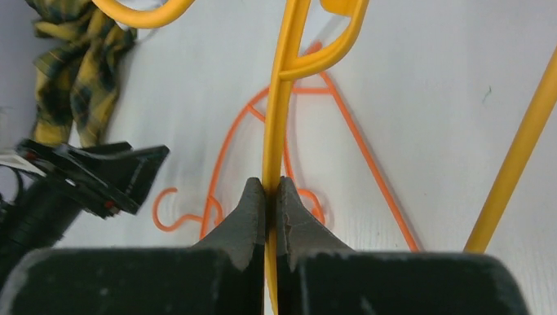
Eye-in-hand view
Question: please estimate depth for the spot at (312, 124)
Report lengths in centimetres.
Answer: 42.9 cm, roughly.

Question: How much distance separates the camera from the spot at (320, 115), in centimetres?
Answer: The spot at (320, 115) sits about 42.6 cm away.

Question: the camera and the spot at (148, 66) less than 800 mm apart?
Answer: yes

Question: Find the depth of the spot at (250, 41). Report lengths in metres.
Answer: It's about 0.514 m away.

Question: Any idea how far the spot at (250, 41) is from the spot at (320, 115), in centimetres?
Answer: Roughly 17.6 cm in a straight line.

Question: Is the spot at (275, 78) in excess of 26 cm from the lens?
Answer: no

